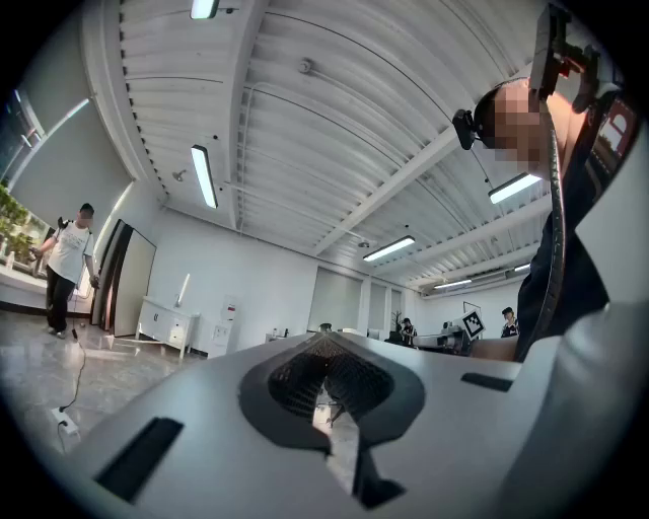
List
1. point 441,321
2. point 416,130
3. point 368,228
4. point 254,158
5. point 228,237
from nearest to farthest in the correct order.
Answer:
point 416,130 < point 254,158 < point 368,228 < point 228,237 < point 441,321

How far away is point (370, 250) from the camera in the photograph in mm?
3547

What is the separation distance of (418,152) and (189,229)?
443.7cm

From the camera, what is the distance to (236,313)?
282.0cm

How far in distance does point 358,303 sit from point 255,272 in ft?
9.814

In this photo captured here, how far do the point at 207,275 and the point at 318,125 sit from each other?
3350 mm

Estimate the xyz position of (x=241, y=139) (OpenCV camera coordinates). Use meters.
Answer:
(-1.009, -1.453, 1.430)

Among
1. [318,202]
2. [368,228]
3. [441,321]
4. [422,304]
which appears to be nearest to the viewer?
[318,202]

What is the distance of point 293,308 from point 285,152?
3041 millimetres

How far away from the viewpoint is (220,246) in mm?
3047

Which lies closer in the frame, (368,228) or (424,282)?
(368,228)

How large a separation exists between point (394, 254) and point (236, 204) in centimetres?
360.5

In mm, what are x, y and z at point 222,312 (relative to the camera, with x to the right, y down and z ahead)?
(-1888, 998, 2415)

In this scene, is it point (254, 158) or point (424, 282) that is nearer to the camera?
point (254, 158)

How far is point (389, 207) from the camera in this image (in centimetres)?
218.1

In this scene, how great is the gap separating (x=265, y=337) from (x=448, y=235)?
427.8cm

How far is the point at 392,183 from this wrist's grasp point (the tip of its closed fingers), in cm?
195.9

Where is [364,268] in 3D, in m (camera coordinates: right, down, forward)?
(1.158, 0.276, 4.375)

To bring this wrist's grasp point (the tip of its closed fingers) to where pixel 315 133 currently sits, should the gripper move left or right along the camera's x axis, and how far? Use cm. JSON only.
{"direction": "left", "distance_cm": 10.5}

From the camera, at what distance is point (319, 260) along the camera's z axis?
4055 mm

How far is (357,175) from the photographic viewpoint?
178.5 centimetres

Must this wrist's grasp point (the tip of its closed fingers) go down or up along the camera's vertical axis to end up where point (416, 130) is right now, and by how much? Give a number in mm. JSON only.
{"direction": "up", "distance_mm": 1316}

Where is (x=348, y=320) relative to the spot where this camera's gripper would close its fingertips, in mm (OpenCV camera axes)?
(642, 1687, 3943)

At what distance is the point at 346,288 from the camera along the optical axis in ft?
14.201

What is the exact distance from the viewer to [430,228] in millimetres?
2412

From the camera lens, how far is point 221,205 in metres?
2.687

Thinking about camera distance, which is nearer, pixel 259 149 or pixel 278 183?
pixel 259 149
